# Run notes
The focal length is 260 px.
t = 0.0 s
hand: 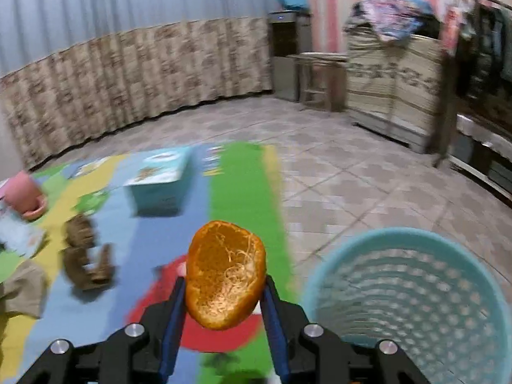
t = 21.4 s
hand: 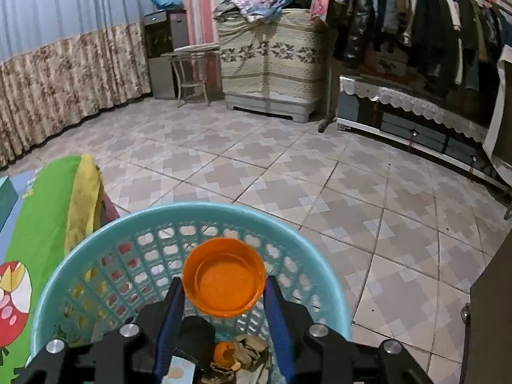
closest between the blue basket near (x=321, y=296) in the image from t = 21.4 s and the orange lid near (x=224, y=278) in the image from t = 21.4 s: the orange lid
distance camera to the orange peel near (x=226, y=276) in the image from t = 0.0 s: 11 cm
